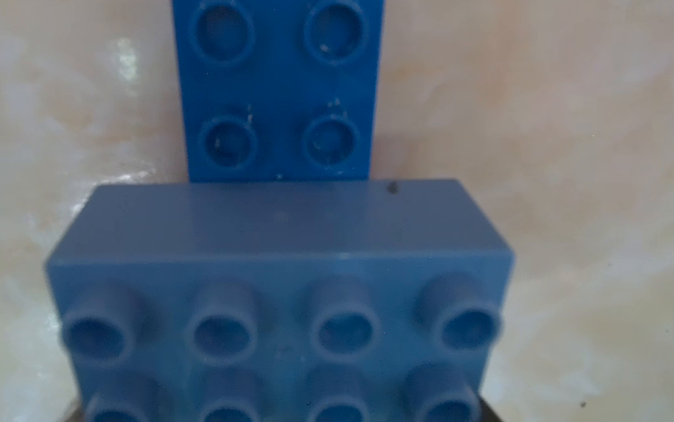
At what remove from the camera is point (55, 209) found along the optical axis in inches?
3.26

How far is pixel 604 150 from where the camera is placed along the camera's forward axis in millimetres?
99

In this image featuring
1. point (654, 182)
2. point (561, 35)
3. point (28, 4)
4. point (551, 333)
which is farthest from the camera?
point (551, 333)

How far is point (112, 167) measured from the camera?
0.080 metres

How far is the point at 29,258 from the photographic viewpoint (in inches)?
3.45

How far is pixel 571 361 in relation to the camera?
0.134 meters

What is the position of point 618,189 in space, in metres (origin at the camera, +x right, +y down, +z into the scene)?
(0.062, -0.006, 0.105)

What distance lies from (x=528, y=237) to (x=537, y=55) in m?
0.041

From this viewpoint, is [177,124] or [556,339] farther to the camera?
[556,339]

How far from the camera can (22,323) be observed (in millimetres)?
96

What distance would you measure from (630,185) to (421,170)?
49mm

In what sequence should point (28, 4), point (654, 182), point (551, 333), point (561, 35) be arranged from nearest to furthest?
1. point (28, 4)
2. point (561, 35)
3. point (654, 182)
4. point (551, 333)

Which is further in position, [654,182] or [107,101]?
[654,182]

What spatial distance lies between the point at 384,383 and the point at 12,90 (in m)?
0.081

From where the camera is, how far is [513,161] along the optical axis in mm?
96

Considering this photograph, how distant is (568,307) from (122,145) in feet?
0.379

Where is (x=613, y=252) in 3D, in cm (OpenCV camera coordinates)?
(6.5, 0.8, 11.5)

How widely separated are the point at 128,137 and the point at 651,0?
0.339 feet

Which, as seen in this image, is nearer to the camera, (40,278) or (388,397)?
(388,397)

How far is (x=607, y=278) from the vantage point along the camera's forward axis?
119 mm

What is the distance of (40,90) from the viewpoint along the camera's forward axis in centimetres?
7.0

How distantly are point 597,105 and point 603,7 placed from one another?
0.019 m

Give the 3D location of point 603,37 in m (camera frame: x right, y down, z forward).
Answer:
(0.051, -0.032, 0.086)
